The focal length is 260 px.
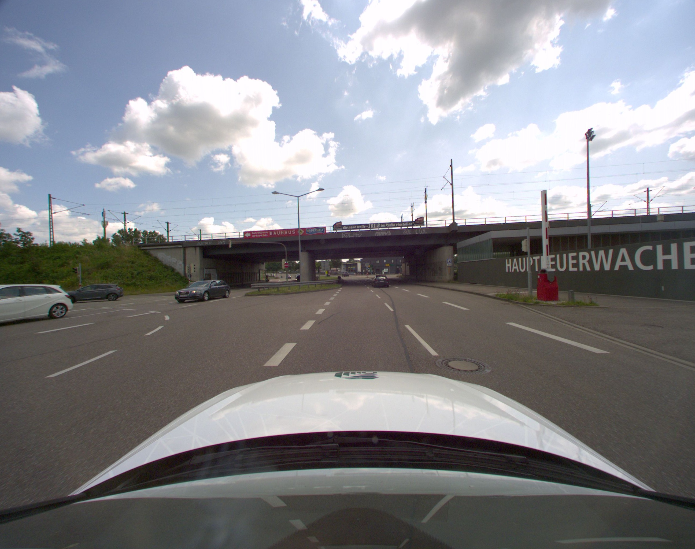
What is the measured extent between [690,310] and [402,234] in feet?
87.9

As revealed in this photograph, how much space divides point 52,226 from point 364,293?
51773mm

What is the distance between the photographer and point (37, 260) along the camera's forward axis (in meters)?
32.5

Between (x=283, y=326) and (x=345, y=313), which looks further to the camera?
(x=345, y=313)

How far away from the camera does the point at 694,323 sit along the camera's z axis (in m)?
6.51

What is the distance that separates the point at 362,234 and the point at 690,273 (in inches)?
1093

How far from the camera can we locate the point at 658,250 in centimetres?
1081

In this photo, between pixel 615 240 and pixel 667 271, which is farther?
pixel 615 240

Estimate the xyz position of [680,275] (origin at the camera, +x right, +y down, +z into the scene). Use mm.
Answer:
(12733, 89, 10078)

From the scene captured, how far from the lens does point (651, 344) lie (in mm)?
5230

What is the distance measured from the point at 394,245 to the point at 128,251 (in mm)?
37935

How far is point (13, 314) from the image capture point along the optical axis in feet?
32.5

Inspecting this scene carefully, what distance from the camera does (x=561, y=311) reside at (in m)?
9.53

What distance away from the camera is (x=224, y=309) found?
41.3 feet

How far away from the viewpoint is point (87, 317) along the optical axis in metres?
11.7

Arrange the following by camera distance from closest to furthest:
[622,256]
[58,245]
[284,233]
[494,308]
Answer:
[494,308], [622,256], [284,233], [58,245]

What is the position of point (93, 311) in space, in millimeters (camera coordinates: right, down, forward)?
(-14398, 2097, 14437)

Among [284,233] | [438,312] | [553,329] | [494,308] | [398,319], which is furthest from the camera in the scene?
[284,233]

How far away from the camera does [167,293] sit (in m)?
32.0

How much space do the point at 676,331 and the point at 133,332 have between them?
13742 mm

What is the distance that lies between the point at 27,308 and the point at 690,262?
2570 cm

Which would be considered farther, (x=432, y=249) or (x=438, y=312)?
(x=432, y=249)

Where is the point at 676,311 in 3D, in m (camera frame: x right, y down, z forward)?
(9.94, 1.18, 7.98)
